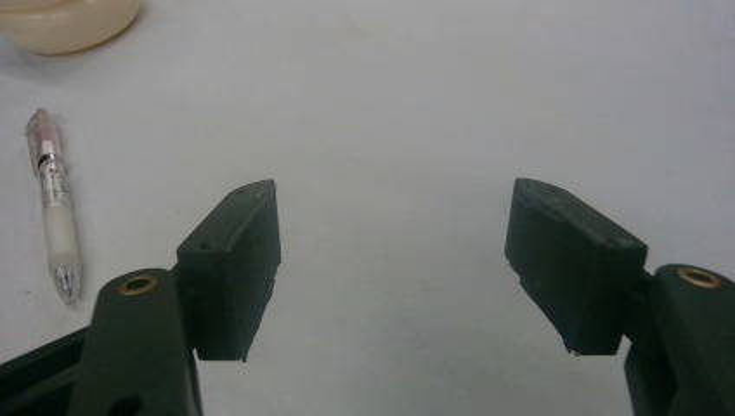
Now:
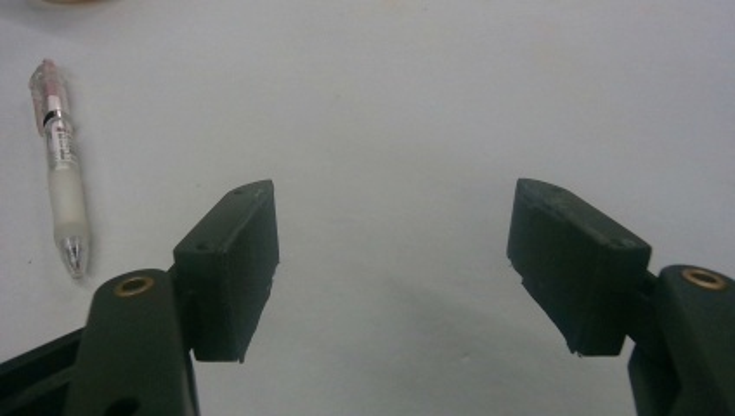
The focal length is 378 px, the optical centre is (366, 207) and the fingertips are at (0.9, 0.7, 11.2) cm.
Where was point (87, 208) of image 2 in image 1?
[79, 240]
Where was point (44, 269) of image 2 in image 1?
[40, 297]
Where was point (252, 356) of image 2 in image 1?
[254, 359]
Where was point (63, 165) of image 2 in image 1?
[56, 203]
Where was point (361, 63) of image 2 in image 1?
[332, 85]
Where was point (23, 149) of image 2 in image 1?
[20, 191]
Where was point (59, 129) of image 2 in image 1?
[52, 170]
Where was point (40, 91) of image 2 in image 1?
[35, 137]
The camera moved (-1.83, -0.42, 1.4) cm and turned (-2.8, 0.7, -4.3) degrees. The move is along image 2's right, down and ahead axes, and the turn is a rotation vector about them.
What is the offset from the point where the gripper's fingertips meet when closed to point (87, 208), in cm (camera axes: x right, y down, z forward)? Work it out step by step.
In image 1: (79, 240)
Lens distortion: small
Corrected for the turn = (79, 240) rotated by (2.8, -0.7, 4.3) degrees = (71, 200)
Disparity in x = 71 - 87 = -16 px
Pixels from centre = 71 - 366 = -295 px
Depth = (focal length · move right - pixels from centre · move ahead) / disparity = (378 · (-1.83) - (-295) · 1.4) / (-16) = (-691.74 - (-413)) / (-16) = -278.74 / (-16) = 17.4 cm
Right of the camera ≈ -13.0 cm
Down from the camera ≈ 0.0 cm
Offset = (right, down, depth) - fingertips = (-13.0, 0.0, 17.4) - (0.9, 0.7, 11.2) = (-13.9, -0.7, 6.2) cm
Between the fingers? no
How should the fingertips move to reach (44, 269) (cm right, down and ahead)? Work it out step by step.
In image 1: (40, 297)
Lens distortion: small
Corrected for the turn = (40, 297) rotated by (2.8, -0.7, 4.3) degrees = (30, 254)
Disparity in y = 254 - 269 = -15 px
Pixels from centre = 254 - 207 = 47 px
Depth = (focal length · move down - pixels from centre · move ahead) / disparity = (378 · (-0.42) - 47 · 1.4) / (-15) = (-158.76 - 65.8) / (-15) = -224.56 / (-15) = 15.0 cm
Right of the camera = (x - centre x) · depth / focal length = (44 - 366) · 15.0 / 378 = -12.8 cm
Down from the camera = (y - centre y) · depth / focal length = (269 - 207) · 15.0 / 378 = 2.5 cm
Offset = (right, down, depth) - fingertips = (-12.8, 2.5, 15.0) - (0.9, 0.7, 11.2) = (-13.7, 1.8, 3.8) cm
Between the fingers? no
